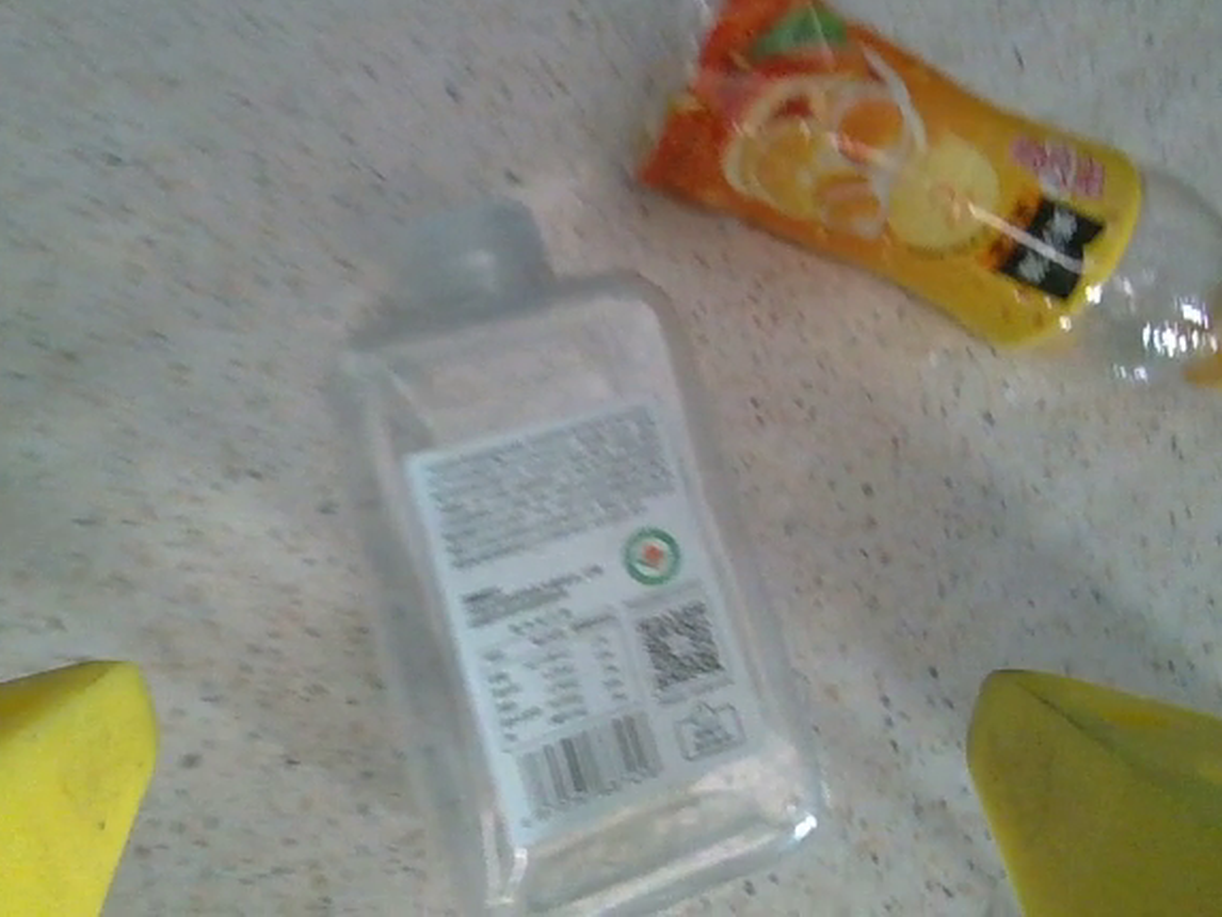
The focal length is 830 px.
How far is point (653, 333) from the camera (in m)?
0.193
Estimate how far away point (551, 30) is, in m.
0.260
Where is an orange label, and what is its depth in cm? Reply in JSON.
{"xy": [811, 129], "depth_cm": 20.8}
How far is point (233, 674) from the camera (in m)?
0.212
